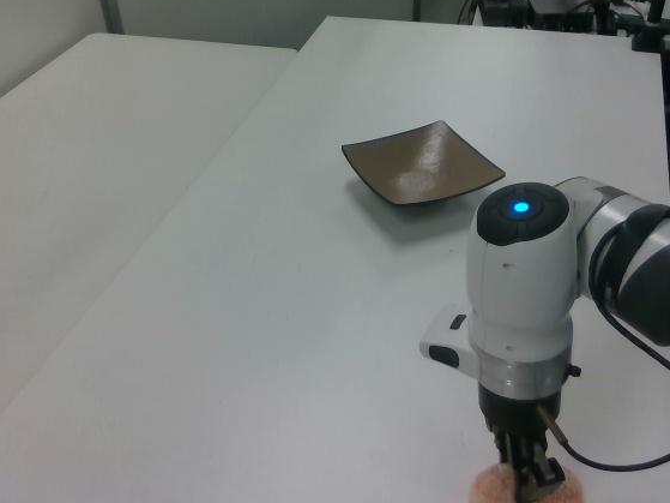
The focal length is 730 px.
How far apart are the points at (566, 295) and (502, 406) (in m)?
0.14
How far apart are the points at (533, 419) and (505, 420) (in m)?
0.03
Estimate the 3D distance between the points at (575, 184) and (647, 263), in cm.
9.7
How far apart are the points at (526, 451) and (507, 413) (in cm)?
5.1
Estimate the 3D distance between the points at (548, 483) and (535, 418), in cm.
6.3
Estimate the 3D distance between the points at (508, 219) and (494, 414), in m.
0.21
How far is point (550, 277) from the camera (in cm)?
55.9
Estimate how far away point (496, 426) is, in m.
0.68
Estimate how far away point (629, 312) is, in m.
0.57
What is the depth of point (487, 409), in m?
0.68
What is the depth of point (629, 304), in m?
0.57
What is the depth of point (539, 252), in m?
0.55
